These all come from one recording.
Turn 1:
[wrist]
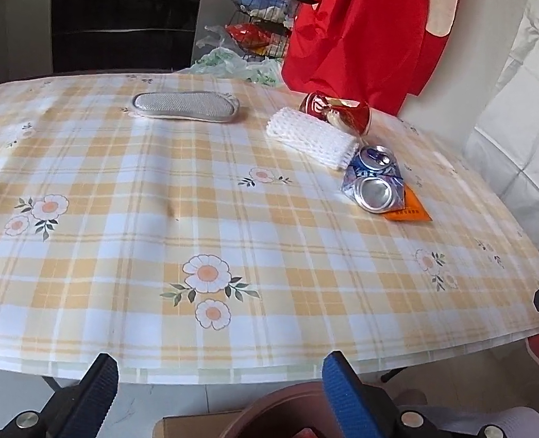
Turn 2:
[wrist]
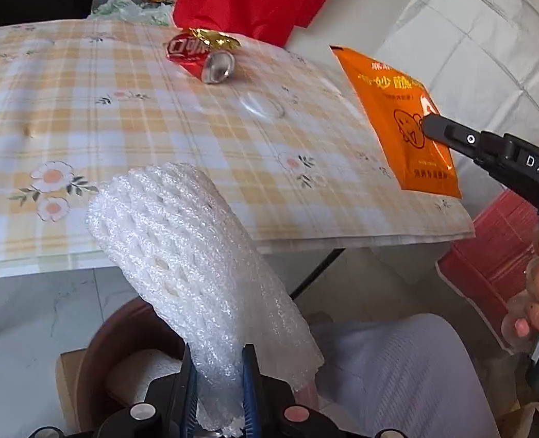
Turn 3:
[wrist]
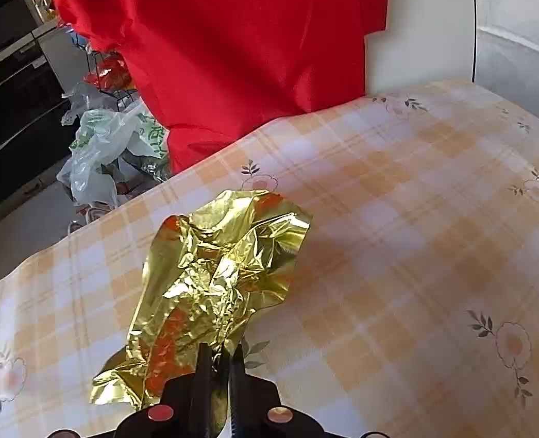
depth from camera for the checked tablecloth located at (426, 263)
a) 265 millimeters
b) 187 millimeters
b
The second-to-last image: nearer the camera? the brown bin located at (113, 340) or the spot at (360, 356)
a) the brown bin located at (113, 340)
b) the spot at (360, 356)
a
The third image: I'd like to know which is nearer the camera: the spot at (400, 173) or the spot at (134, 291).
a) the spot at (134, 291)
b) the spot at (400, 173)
a
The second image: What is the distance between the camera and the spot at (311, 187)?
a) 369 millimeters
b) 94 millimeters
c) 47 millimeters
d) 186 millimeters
a
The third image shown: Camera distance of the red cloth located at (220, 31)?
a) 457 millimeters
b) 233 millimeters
b
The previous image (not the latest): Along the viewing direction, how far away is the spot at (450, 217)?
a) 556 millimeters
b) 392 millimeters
a
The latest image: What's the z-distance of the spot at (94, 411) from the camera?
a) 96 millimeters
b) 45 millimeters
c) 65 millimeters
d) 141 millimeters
d
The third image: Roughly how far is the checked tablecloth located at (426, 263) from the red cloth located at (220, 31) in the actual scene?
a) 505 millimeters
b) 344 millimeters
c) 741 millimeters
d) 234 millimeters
d
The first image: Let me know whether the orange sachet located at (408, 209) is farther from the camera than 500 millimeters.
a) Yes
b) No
b
